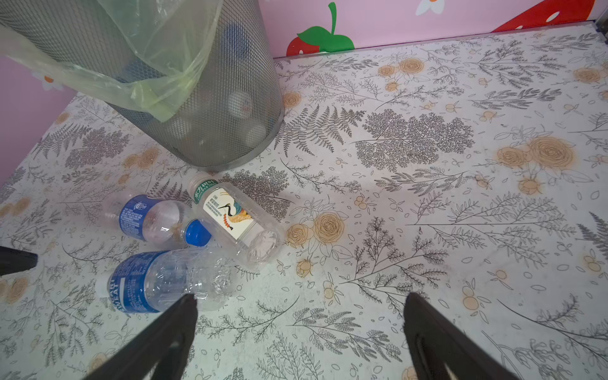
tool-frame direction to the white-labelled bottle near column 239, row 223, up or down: down
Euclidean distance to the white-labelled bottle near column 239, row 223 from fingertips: 14.6 centimeters
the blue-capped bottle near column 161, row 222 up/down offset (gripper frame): 7.4 centimeters down
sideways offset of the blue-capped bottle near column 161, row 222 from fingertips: 17.3 centimeters to the left
